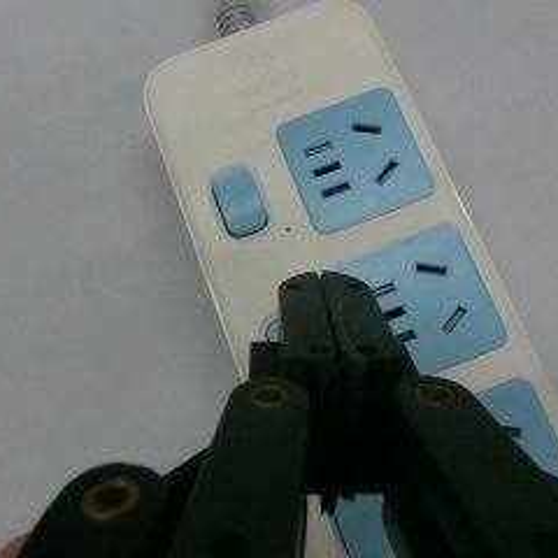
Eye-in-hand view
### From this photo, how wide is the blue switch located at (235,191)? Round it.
1cm

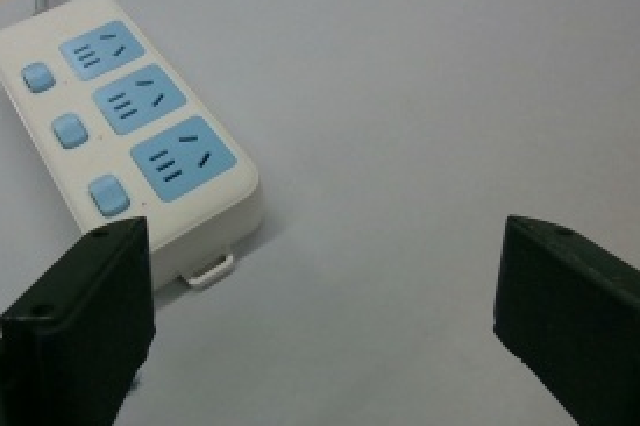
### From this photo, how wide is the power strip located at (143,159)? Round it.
7cm

